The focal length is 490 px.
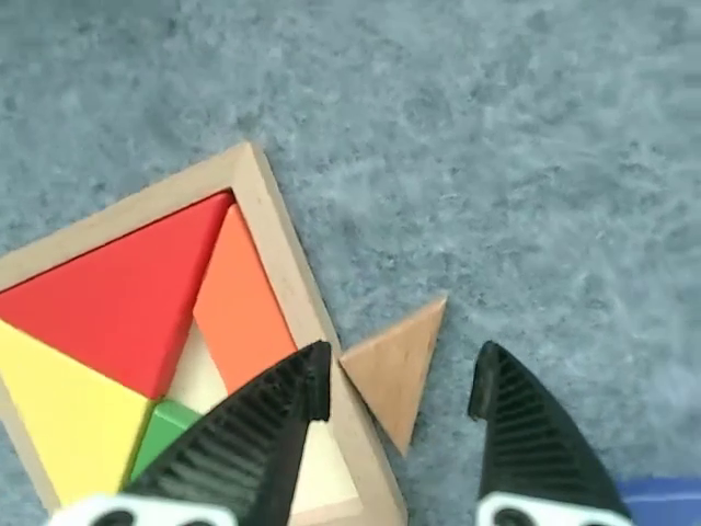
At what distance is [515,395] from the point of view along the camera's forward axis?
0.337ft

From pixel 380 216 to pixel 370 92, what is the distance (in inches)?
1.32

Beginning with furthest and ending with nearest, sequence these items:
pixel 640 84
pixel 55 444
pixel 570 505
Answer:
pixel 55 444, pixel 640 84, pixel 570 505

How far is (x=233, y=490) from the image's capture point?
0.080 meters

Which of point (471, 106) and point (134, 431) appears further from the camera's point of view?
point (134, 431)

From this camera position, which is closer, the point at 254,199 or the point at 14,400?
the point at 254,199

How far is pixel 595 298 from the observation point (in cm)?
12.9

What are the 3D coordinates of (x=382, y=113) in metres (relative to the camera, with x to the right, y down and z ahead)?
(0.005, -0.041, 0.134)

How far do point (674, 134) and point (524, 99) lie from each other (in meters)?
0.036

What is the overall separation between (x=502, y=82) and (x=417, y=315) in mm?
64

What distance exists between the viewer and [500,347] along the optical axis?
4.68 inches

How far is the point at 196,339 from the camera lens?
15.3 cm

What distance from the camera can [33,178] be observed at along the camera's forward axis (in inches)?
6.38

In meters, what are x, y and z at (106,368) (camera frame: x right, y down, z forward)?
(-0.080, 0.033, 0.154)

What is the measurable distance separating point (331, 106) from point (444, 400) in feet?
0.293

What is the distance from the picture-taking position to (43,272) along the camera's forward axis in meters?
0.155

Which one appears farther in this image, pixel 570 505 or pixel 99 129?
pixel 99 129

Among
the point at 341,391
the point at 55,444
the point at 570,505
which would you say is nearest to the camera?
the point at 570,505

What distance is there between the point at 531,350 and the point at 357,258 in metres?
0.054

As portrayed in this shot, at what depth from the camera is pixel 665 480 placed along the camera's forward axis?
0.131m

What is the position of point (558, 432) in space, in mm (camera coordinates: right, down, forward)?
(36, 31, 92)

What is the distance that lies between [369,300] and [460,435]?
0.047 metres

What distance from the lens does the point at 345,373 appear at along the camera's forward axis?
141 millimetres
